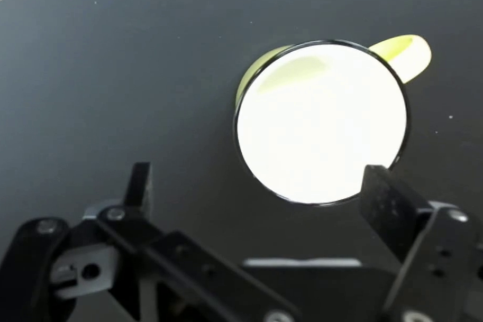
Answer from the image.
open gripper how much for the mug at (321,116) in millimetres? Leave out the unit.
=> 96
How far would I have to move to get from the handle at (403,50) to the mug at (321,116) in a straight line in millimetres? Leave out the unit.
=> 62
